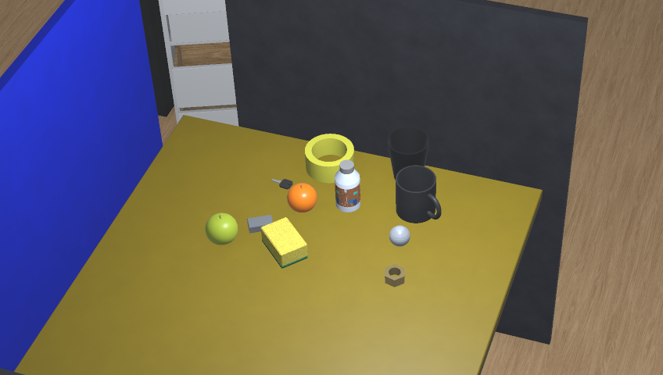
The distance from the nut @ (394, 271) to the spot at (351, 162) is 0.8 feet.
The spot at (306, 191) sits 9.2 feet from the camera.
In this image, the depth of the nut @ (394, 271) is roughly 8.8 feet.
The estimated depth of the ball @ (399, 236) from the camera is 9.0 feet.
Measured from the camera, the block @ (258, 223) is 9.2 feet away.
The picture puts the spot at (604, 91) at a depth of 14.4 feet.
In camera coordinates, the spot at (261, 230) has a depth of 9.0 feet.
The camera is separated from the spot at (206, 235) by 9.1 feet.
